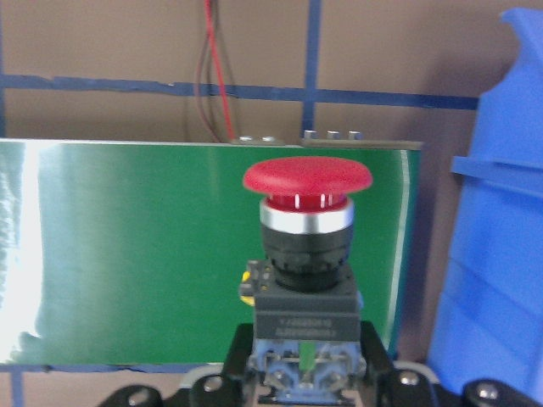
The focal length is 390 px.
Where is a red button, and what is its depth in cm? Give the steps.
Location: (304, 184)
Edges: (243, 184), (371, 184)
Size in pixels = 371 - 243 = 128 px
Physical size ≈ 4.1 cm
Depth = focal length × physical size / size in pixels = 390 × 4.1 / 128 = 12.5 cm
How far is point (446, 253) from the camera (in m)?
0.34
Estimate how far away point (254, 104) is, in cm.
30.5
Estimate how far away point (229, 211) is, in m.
0.25
